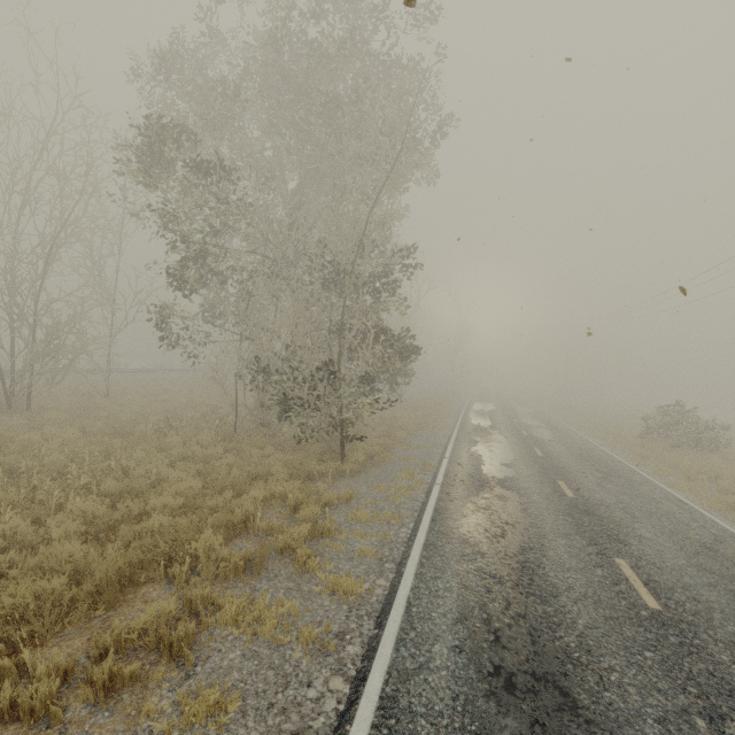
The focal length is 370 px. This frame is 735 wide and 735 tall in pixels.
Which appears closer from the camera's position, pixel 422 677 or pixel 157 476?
pixel 422 677

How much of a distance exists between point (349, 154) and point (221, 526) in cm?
1204

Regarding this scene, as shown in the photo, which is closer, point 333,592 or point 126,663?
point 126,663

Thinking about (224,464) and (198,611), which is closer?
(198,611)

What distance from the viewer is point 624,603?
554cm

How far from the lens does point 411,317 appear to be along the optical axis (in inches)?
1141

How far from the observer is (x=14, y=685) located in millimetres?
3795

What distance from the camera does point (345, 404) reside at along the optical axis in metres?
11.9

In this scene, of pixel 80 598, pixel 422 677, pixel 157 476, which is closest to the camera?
pixel 422 677

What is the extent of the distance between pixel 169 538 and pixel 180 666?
208 centimetres

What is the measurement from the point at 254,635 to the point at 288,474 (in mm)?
6200

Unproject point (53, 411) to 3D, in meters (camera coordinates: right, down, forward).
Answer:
(-12.28, 1.73, 14.37)

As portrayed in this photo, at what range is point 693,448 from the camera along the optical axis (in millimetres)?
20203

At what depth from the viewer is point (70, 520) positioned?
6.41 m

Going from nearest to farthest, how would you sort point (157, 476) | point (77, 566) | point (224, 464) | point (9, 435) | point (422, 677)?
point (422, 677) → point (77, 566) → point (157, 476) → point (224, 464) → point (9, 435)

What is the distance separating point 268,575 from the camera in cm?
591

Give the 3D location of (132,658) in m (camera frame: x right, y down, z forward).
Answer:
(-2.66, 3.30, 4.17)

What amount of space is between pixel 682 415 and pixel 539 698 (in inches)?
925

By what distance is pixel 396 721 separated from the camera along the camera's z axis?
3.52 m

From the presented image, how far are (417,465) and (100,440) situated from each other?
10.1 m

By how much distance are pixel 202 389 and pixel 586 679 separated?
27632 mm

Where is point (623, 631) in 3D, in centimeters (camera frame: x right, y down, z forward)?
(343, 354, 493)

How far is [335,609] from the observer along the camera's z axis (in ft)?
17.3
